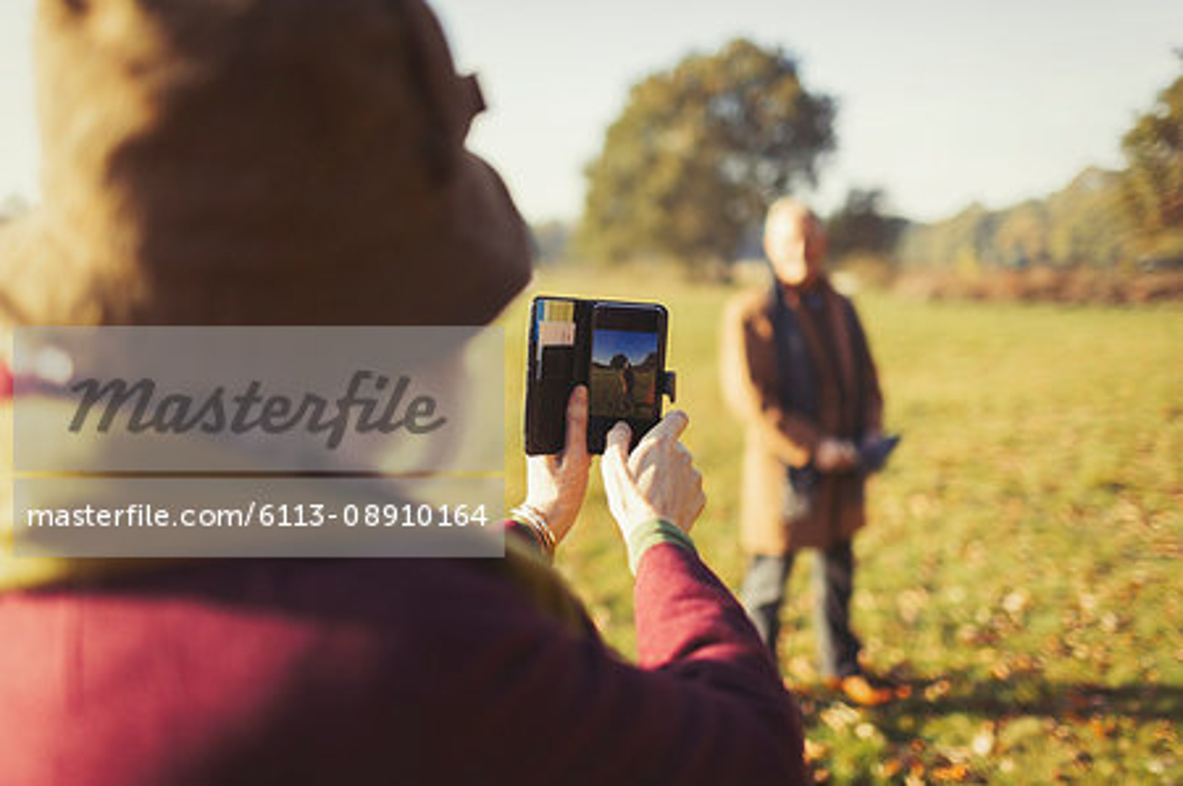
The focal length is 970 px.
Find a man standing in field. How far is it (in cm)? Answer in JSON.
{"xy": [800, 440], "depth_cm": 337.4}
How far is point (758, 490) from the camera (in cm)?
354.4
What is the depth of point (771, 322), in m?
3.35
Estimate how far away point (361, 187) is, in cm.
95.9
